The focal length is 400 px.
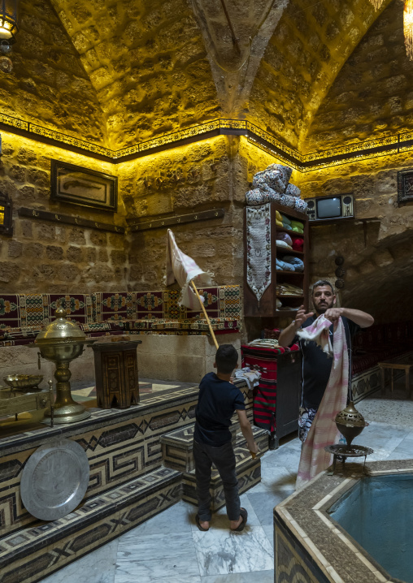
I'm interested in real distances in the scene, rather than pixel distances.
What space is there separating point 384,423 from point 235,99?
4.30 m

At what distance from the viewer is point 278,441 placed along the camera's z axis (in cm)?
416

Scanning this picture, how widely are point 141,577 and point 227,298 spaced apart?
2881mm

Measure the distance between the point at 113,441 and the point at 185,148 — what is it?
3.50 metres

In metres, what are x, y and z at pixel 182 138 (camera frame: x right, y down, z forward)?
(-0.29, -1.86, 4.80)

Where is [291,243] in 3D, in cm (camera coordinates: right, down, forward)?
(104, -59, 483)

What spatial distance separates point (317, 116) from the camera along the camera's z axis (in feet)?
18.4

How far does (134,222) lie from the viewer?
5297mm

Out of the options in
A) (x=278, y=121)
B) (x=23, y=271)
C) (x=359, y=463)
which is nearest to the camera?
(x=359, y=463)

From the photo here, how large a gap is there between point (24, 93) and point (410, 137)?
453cm

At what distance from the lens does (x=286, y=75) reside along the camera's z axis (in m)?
4.95

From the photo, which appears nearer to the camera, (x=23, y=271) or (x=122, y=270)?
(x=23, y=271)

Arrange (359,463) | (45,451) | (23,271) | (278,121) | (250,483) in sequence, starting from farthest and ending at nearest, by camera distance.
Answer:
(278,121)
(23,271)
(250,483)
(45,451)
(359,463)

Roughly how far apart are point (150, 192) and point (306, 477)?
148 inches

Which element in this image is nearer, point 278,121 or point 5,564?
point 5,564

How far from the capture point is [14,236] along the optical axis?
407 centimetres

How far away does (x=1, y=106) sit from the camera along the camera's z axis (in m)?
3.96

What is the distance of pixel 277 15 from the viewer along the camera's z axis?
14.0 ft

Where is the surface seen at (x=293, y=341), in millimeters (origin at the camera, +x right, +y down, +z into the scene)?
(656, 375, 2967)

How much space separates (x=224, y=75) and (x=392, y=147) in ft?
7.56

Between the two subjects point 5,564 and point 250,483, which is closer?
point 5,564

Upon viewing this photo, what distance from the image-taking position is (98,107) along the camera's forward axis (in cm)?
510

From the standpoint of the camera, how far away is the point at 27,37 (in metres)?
4.28
